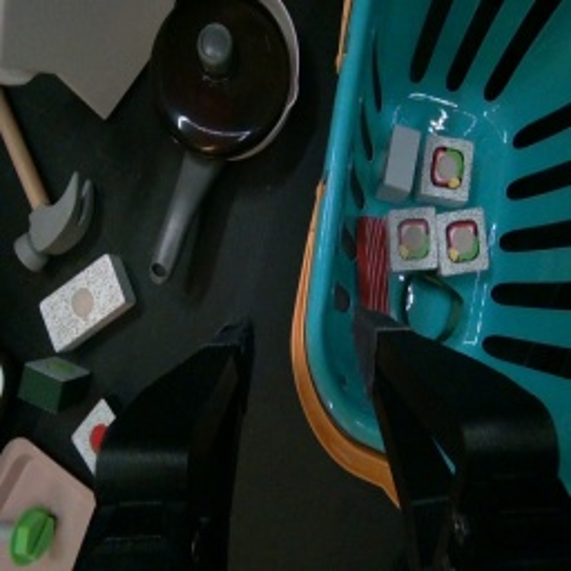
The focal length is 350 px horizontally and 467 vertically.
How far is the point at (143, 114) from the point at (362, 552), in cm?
Just about 34 cm.

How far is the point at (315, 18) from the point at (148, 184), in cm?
Just about 18 cm.

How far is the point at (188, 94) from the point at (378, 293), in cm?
Just about 19 cm.

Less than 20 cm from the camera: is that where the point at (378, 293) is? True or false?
false

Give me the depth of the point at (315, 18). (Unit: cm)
It's roughly 31 cm from the lens.

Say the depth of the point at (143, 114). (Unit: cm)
About 31 cm.

